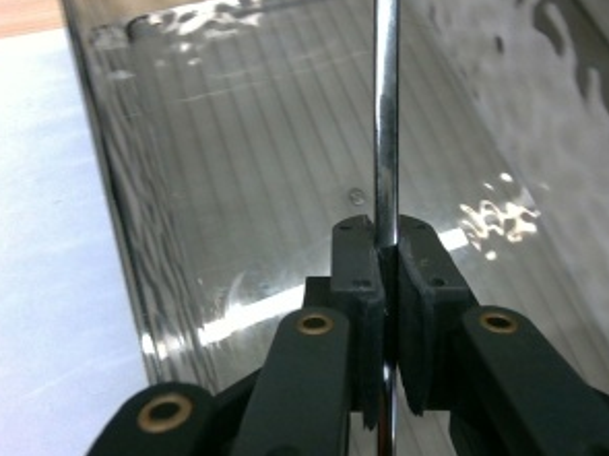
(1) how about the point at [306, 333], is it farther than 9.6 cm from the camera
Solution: No
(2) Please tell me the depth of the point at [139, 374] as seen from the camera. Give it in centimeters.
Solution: Depth: 16.9 cm.
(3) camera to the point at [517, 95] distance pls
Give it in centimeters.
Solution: About 17.8 cm.
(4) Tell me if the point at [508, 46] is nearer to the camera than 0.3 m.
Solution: Yes
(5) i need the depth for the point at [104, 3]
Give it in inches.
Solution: Roughly 8.1 in from the viewpoint.
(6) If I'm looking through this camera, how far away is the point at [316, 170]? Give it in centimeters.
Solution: 19.7 cm or so.
